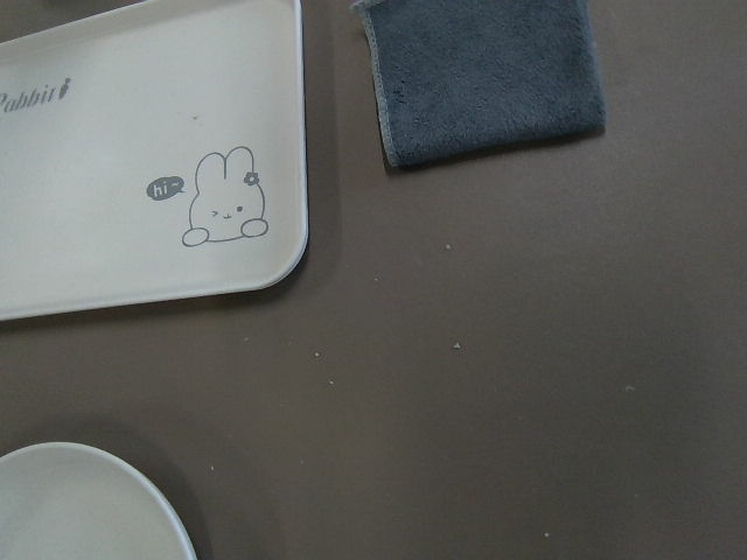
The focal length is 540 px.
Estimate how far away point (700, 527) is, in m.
0.243
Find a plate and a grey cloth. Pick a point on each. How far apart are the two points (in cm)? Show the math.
Plate: at (74, 502), depth ~ 32.4 cm
Grey cloth: at (473, 75), depth ~ 31.1 cm
Difference in the image plane ~ 34.6 cm
Depth difference = 32.4 - 31.1 = 1.3 cm
Straight-line distance = sqrt(difference in the image plane**2 + depth difference**2) = sqrt(34.6**2 + 1.3**2) = 34.6 cm
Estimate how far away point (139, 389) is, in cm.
33.5
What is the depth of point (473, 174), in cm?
30.8
